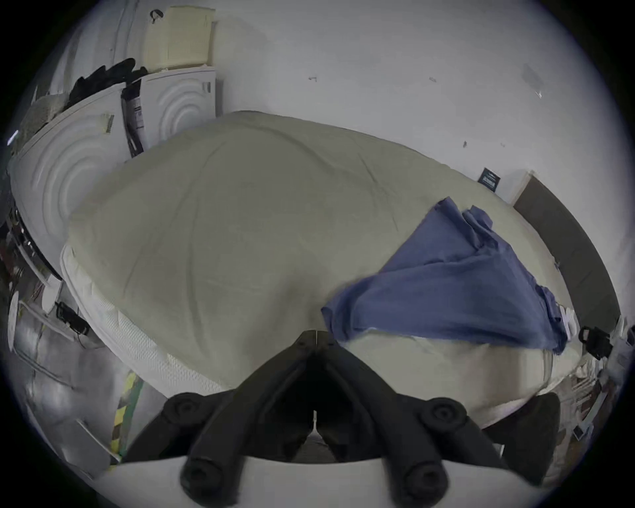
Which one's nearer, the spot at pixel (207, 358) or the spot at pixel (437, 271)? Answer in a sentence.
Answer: Between the spot at pixel (207, 358) and the spot at pixel (437, 271), the lens is nearest to the spot at pixel (207, 358).
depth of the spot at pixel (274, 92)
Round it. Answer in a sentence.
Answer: The camera is separated from the spot at pixel (274, 92) by 33 in.
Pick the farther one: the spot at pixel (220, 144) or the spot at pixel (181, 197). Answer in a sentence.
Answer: Between the spot at pixel (220, 144) and the spot at pixel (181, 197), the object deeper in the scene is the spot at pixel (220, 144).
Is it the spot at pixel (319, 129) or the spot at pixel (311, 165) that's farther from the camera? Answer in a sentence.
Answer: Depth comparison of the spot at pixel (319, 129) and the spot at pixel (311, 165): the farther is the spot at pixel (319, 129).
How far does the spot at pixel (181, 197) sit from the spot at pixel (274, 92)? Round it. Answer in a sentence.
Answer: The Euclidean distance from the spot at pixel (274, 92) to the spot at pixel (181, 197) measures 40 in.
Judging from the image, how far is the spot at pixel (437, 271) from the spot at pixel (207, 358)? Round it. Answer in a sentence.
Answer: The distance from the spot at pixel (437, 271) to the spot at pixel (207, 358) is 13 in.
